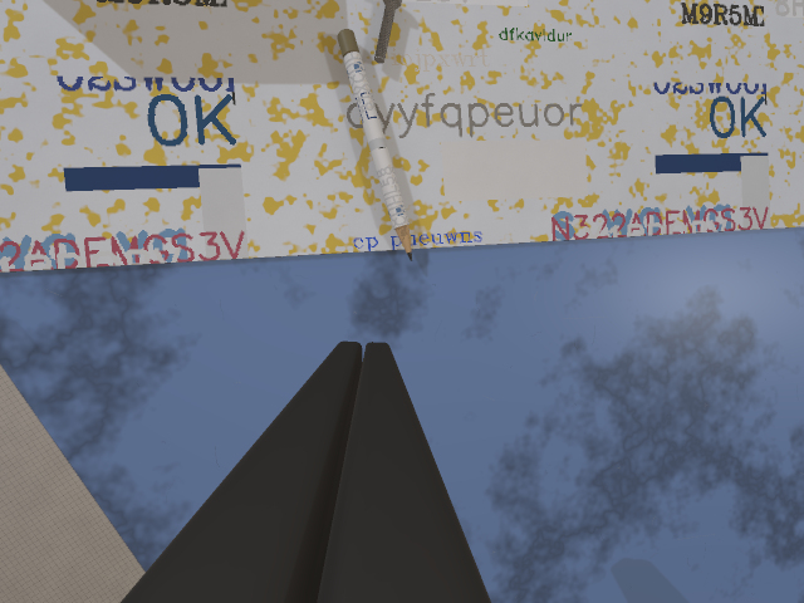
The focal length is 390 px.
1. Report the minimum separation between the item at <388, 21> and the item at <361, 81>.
0.7 cm.
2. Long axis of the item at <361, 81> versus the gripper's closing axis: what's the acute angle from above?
72°.
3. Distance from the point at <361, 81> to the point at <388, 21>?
3.7 cm.
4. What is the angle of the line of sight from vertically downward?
9°.
